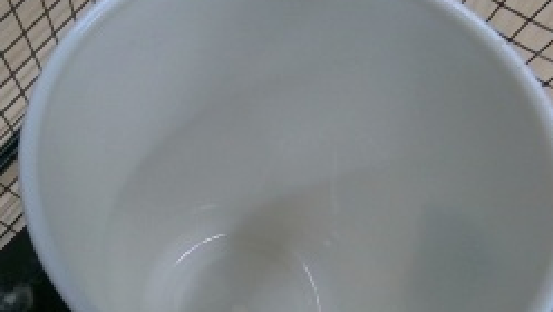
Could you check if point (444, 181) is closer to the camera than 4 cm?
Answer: no
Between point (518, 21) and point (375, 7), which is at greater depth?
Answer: point (518, 21)
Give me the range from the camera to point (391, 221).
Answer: approximately 9.0 cm
